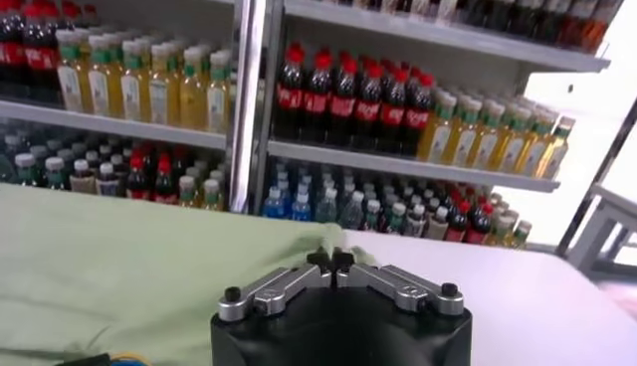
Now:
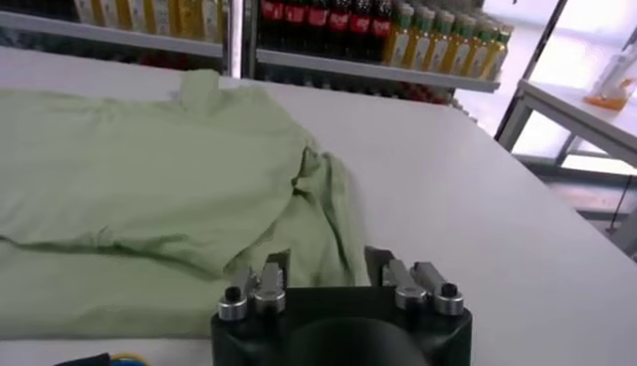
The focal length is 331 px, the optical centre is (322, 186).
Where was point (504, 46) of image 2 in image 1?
[563, 140]
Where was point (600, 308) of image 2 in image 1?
out of view
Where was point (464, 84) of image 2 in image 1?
[515, 182]
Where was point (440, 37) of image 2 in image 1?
[487, 130]
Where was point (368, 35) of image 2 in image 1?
[402, 127]
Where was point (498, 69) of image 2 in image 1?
[557, 166]
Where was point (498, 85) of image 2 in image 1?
[557, 184]
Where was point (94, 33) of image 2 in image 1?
[78, 121]
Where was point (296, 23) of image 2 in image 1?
[316, 112]
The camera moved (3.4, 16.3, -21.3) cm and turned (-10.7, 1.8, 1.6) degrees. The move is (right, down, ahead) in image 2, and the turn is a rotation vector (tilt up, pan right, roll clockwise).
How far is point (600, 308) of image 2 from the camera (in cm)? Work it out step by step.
In image 1: out of view, so can't triangulate
Estimated depth ≈ 28.3 cm
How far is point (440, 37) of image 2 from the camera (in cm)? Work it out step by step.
In image 1: (487, 130)
Lens distortion: small
Without the rotation = (487, 130) rotated by (10.7, -1.8, -1.6) degrees = (480, 60)
Disparity in x = 480 − 440 = 40 px
Pixels from centre = 480 − 322 = 158 px
Depth = (focal length × move right − pixels from centre × move ahead) / disparity = (331 × 3.4 − 158 × (-21.3)) / 40 = (1125.4 − (-3365.4)) / 40 = 4490.8 / 40 = 112.3 cm
